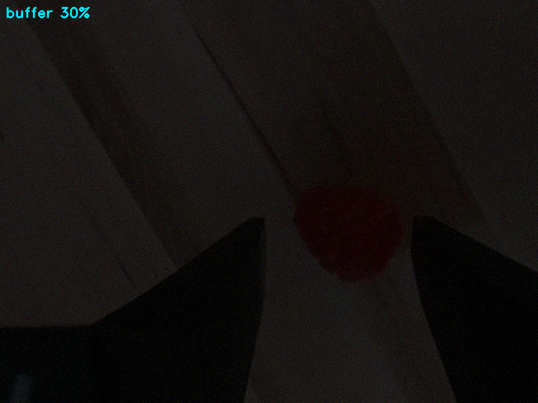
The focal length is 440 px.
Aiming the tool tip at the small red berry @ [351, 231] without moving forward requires 0.1 cm right and 0.3 cm up.
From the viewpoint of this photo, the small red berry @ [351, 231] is 10.5 cm away.
